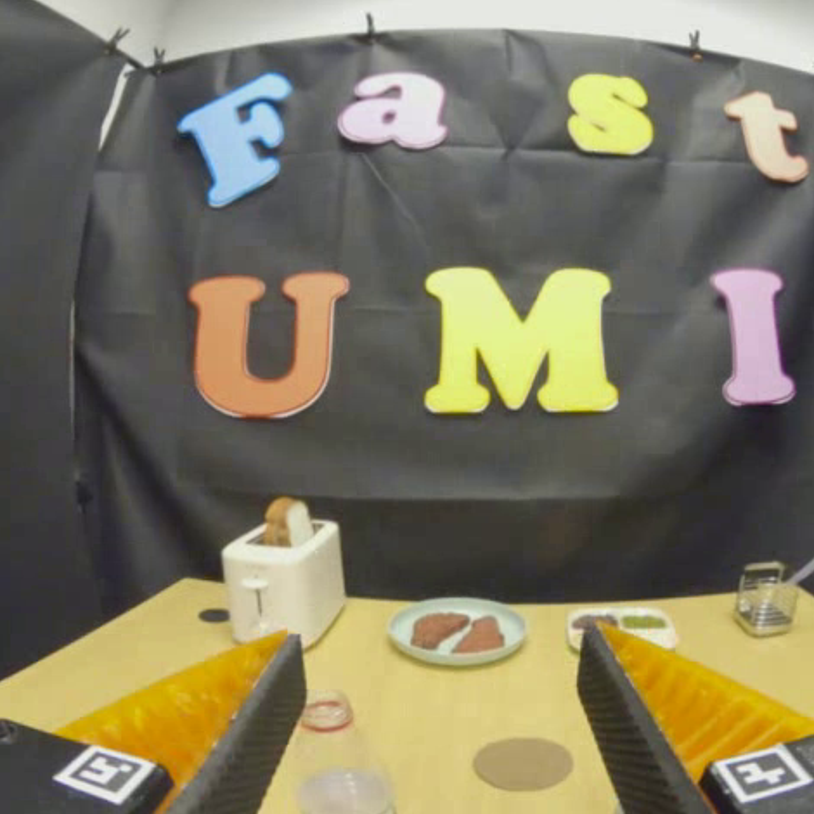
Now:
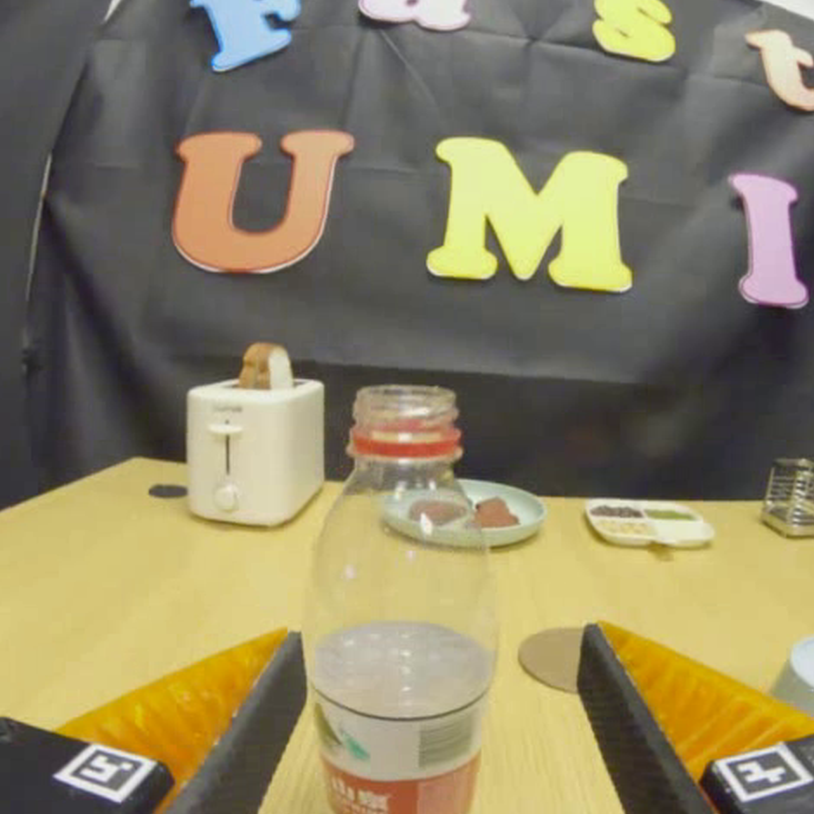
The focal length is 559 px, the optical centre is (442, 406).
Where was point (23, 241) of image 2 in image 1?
[61, 386]
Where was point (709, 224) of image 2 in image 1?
[693, 328]
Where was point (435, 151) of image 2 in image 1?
[425, 285]
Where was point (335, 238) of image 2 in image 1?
[340, 380]
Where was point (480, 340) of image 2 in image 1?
[478, 468]
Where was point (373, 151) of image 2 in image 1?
[367, 290]
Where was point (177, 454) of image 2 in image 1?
[220, 585]
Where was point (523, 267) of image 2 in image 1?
[514, 397]
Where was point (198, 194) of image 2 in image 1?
[213, 342]
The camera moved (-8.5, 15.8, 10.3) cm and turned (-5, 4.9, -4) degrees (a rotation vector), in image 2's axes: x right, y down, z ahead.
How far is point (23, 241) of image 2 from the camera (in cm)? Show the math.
In image 1: (61, 386)
Lens distortion: too large to triangulate
Depth by eye ≈ 73.9 cm
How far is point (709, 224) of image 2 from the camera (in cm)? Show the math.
In image 1: (693, 328)
Lens distortion: too large to triangulate
Depth by eye ≈ 87.6 cm
